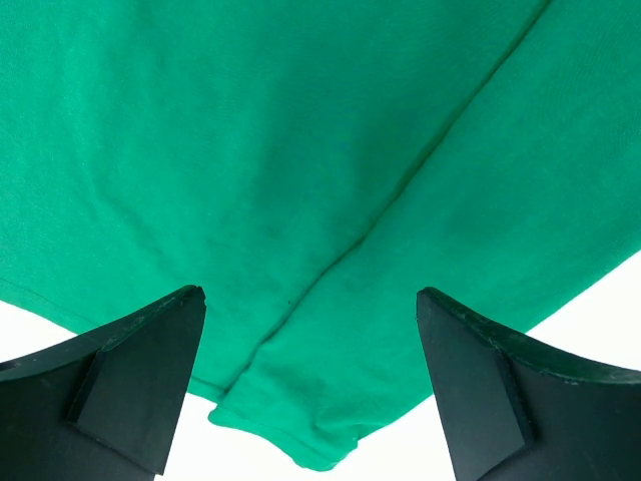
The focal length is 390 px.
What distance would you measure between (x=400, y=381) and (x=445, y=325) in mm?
127

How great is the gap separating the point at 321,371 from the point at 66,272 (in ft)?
0.53

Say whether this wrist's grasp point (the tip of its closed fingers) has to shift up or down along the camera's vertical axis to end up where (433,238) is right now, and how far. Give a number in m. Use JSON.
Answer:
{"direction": "up", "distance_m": 0.019}

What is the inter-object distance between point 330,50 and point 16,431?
13.2 cm

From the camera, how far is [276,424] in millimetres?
254

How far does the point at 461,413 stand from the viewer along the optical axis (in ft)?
0.33

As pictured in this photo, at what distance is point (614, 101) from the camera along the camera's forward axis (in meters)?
0.13

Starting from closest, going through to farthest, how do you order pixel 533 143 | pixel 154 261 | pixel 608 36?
pixel 608 36 < pixel 533 143 < pixel 154 261

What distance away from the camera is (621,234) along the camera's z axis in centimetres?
15.0

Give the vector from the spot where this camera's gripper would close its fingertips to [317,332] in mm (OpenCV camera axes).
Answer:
(3, 31, 64)

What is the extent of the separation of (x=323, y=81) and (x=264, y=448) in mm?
284

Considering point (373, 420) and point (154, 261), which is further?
point (373, 420)

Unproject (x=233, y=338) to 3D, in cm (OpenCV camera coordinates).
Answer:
(-5.3, 5.5, 23.4)

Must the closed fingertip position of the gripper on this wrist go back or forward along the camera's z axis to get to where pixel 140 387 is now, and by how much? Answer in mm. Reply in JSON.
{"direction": "back", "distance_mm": 50}

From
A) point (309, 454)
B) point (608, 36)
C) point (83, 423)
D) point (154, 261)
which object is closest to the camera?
point (83, 423)

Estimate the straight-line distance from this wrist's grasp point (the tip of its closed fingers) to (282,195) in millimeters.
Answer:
46

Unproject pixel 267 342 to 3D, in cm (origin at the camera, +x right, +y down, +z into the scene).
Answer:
(-3.2, 5.5, 22.6)

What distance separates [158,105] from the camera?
0.524 feet

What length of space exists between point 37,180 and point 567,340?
27.9cm

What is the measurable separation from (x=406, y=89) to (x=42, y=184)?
18.2 centimetres

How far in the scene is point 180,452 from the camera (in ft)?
1.13

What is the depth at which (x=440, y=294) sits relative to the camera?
5.05 inches

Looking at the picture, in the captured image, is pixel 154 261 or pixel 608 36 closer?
pixel 608 36

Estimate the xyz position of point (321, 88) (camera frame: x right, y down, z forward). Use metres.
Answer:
(-0.001, -0.058, 0.143)

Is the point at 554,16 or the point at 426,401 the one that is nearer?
the point at 554,16

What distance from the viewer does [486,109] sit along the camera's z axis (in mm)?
136

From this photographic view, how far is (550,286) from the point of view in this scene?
0.552 ft
